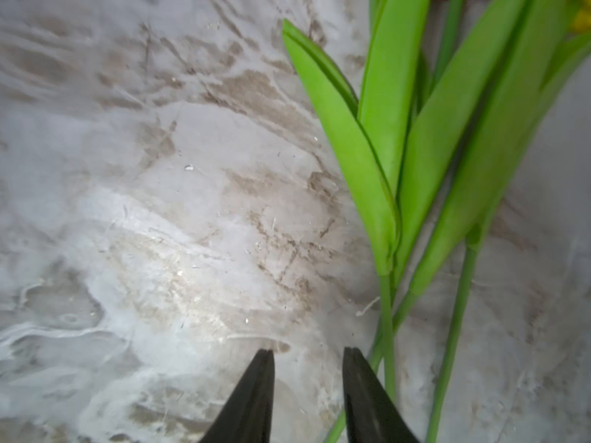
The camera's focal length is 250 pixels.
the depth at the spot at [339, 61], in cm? About 11 cm.
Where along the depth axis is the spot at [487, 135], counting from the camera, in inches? About 4 in.
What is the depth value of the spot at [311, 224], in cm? About 12 cm.
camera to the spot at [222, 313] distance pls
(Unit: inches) About 5 in.
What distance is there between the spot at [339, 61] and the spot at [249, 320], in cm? About 13 cm.
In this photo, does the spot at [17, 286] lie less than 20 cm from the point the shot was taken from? Yep.
